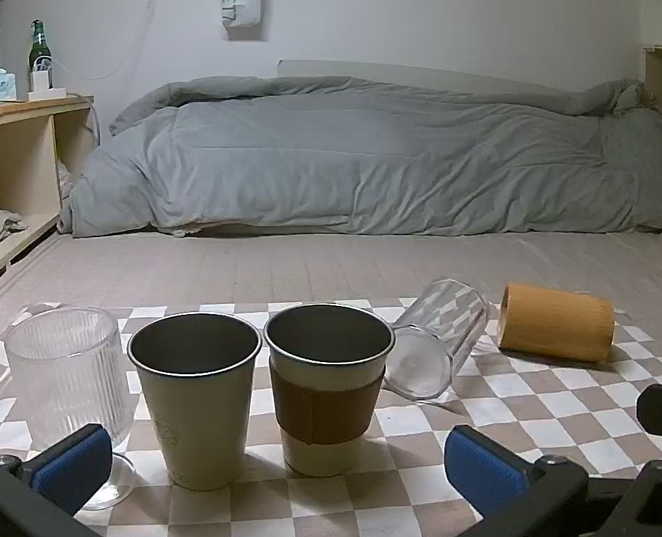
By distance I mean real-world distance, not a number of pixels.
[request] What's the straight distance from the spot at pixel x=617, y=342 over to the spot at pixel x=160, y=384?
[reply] 20.4 inches.
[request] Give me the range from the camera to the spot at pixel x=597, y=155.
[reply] 56.5 inches.
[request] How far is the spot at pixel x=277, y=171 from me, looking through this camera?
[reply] 44.7 inches.
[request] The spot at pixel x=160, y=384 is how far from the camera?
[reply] 10.7 inches.
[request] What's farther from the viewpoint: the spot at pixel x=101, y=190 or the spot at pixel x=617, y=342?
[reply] The spot at pixel x=101, y=190.
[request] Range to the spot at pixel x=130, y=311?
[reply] 22.2 inches.
